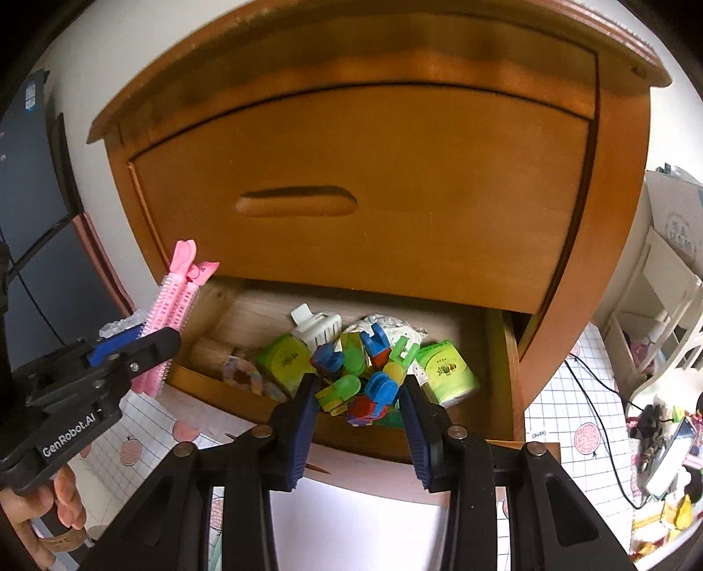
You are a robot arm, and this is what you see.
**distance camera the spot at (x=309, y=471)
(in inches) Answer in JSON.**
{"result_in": 7.9}

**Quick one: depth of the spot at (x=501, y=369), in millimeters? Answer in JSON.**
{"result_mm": 207}

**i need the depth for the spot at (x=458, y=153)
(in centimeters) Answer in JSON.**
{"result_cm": 12.4}

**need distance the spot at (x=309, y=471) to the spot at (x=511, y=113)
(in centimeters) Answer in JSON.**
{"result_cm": 29.1}

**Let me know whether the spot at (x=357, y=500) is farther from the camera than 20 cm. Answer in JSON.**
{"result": true}

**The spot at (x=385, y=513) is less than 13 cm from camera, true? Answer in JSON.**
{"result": false}

